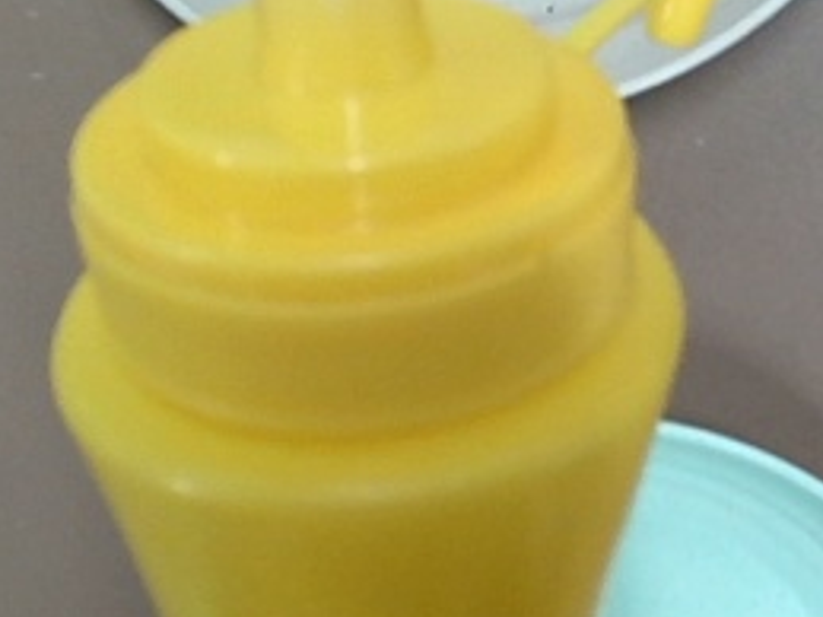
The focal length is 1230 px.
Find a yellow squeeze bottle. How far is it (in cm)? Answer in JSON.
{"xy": [370, 338], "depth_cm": 6.3}
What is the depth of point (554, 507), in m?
0.07
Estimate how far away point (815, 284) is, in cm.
29.2
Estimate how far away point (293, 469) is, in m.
0.07
